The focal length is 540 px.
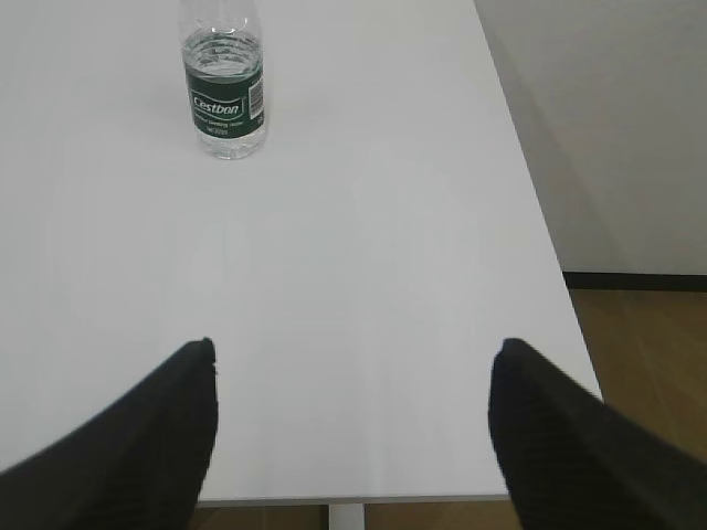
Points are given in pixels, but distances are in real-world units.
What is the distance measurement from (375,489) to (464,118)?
0.340m

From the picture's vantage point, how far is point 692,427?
115.8 centimetres

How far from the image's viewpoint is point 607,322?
1286mm

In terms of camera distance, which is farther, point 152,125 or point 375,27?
point 375,27

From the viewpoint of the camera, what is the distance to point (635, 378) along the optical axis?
1.212 m

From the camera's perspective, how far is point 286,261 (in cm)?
39.4

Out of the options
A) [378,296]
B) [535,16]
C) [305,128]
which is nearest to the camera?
[378,296]

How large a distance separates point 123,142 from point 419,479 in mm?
340

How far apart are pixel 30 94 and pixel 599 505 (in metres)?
0.524

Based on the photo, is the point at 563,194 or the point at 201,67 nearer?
the point at 201,67

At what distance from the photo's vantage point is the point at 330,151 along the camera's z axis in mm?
466

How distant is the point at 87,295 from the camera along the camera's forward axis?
1.184 ft

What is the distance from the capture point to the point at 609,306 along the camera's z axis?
1313 mm

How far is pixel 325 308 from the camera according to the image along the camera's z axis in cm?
37.4

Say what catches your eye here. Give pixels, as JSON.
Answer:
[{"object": "Nongfu Spring water bottle", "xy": [224, 94]}]

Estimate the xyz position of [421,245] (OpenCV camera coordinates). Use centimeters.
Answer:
(5.0, 0.0, 41.5)

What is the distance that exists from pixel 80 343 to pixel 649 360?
1.248m

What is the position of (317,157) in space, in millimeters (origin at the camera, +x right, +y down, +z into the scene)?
(-33, -75, 460)
